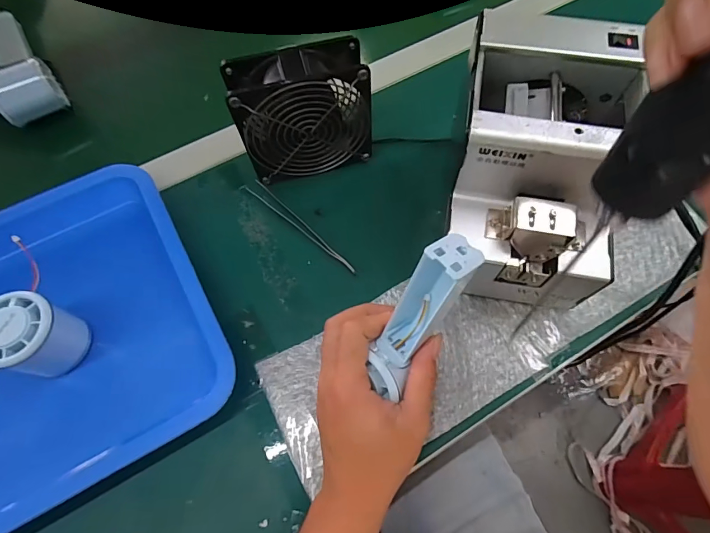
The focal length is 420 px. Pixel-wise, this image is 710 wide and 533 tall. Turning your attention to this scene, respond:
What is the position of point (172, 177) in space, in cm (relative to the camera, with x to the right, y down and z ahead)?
(-19.5, -9.6, 45.4)

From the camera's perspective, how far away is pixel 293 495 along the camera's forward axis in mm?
320

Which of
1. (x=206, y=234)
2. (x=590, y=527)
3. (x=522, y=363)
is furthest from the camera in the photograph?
(x=590, y=527)

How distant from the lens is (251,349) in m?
0.365

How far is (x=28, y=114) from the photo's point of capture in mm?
466

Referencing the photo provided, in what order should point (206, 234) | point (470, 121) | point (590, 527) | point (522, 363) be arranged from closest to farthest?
point (470, 121) < point (522, 363) < point (206, 234) < point (590, 527)

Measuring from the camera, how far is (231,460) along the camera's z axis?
13.35 inches

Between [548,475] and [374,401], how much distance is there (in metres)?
0.920

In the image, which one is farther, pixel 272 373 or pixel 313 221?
pixel 313 221

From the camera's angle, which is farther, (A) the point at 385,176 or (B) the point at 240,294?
(A) the point at 385,176

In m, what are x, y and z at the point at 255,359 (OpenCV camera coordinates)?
(-0.086, 0.080, 0.363)

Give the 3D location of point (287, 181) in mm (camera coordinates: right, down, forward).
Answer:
(-70, -88, 433)

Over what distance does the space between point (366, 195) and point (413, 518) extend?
14.37 inches

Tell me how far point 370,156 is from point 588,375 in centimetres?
89.6

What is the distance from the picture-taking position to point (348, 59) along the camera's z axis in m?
0.355

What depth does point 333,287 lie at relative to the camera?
38.9cm

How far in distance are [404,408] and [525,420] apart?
0.882 m

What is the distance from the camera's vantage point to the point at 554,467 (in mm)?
970

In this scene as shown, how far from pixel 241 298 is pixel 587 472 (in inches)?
38.26

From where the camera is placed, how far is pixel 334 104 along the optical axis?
1.186 ft

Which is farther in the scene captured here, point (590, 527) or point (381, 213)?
point (590, 527)

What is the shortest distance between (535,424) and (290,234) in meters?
0.889

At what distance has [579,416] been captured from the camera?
3.294 ft
